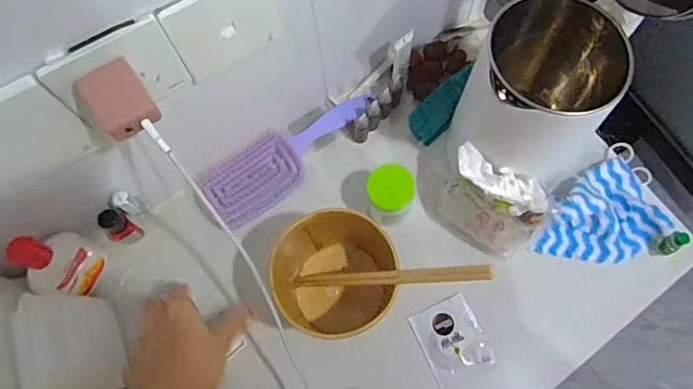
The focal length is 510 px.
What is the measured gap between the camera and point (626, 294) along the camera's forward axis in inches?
21.46

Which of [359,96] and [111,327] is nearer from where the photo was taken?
[111,327]

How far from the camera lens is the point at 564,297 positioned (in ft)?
1.798

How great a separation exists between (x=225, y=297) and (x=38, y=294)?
0.167m

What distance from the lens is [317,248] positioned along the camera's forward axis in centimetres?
56.5

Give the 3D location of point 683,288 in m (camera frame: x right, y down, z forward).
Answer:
(0.892, 0.248, 1.312)

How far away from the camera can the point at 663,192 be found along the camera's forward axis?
1.428 metres

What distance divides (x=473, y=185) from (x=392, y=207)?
8.6 centimetres

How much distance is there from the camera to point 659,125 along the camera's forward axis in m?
1.286

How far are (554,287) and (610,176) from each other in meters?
0.148

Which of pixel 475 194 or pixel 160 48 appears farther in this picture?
pixel 475 194

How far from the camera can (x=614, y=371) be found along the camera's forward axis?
126.4cm

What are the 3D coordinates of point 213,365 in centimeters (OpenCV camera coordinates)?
(-10.5, 13.6, 43.3)

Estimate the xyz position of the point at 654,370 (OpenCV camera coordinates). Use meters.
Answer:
(0.770, 0.438, 1.258)

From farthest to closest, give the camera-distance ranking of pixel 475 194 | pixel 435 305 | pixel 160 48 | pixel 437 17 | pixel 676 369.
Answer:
pixel 676 369
pixel 437 17
pixel 435 305
pixel 475 194
pixel 160 48

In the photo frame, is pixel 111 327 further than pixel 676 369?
No

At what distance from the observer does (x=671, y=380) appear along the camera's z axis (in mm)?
1253

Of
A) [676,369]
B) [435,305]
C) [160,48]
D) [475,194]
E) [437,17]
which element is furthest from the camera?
[676,369]

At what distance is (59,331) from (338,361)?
0.256 m

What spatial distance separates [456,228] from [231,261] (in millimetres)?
248

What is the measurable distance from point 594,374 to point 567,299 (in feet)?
2.894

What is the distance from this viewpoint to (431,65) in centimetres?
63.0

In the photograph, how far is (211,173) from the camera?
60.3 centimetres
